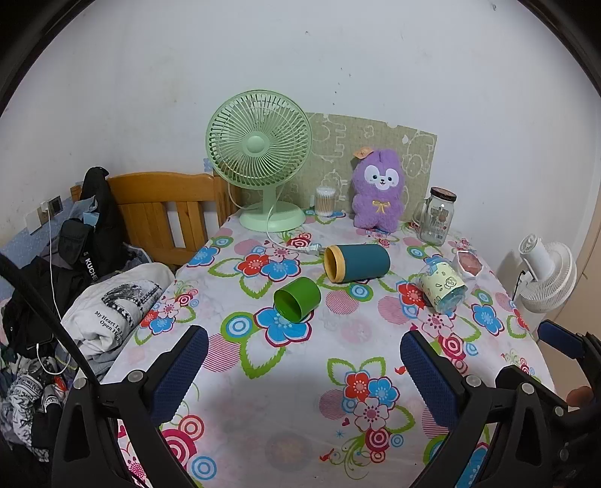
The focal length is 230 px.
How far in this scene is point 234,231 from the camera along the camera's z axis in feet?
1.775

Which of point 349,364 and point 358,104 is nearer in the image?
point 349,364

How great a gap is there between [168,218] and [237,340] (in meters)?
0.670

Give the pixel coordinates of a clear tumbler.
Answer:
(443,289)

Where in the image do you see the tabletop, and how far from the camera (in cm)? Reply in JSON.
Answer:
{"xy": [301, 413], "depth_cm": 21.0}

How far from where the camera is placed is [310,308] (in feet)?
1.034

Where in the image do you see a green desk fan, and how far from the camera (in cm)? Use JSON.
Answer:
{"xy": [259, 158], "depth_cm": 41.2}

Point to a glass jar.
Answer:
[440,216]

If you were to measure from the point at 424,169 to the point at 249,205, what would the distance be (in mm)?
544

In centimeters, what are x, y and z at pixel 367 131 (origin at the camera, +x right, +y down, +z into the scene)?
(17.5, -35.4, 53.8)

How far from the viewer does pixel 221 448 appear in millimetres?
166

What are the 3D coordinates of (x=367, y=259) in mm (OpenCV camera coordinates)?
(110, -3, 385)

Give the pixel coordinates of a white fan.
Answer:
(545, 274)

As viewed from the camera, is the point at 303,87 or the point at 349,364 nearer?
the point at 349,364

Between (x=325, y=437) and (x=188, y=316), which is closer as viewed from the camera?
(x=325, y=437)

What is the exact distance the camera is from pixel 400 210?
55.7 centimetres

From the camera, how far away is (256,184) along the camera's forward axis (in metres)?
0.469

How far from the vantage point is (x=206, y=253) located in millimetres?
457

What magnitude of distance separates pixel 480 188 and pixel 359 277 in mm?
566

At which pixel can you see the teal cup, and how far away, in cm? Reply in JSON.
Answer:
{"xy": [357, 263], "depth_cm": 37.8}

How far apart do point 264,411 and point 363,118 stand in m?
0.661

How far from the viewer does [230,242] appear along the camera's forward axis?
498 mm

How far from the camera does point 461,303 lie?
0.355 meters
